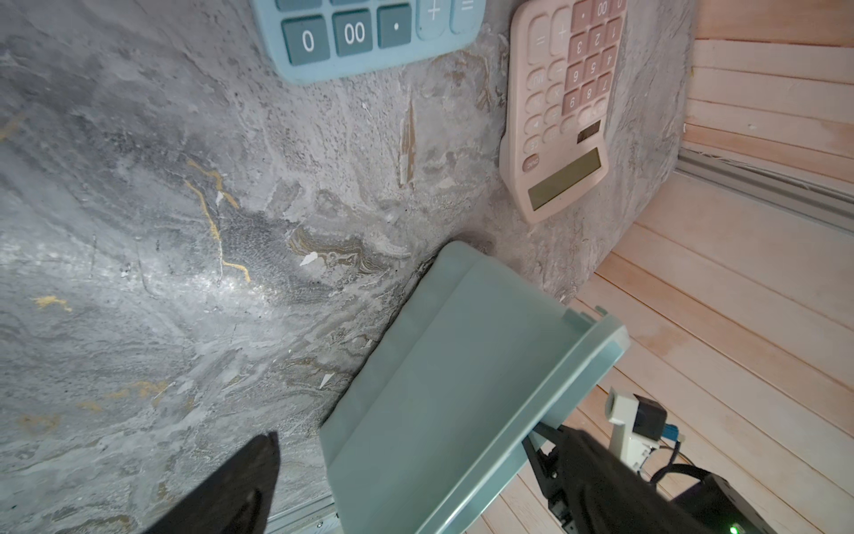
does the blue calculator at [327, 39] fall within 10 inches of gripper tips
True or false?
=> true
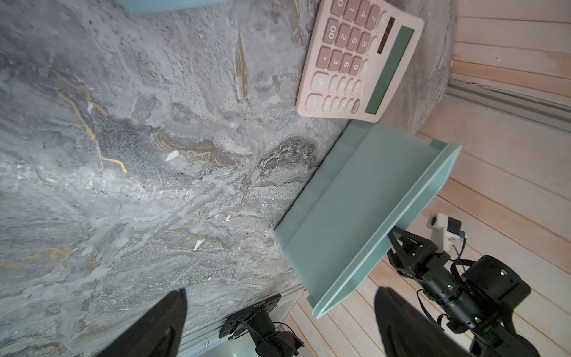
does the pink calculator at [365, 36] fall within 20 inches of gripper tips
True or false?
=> true
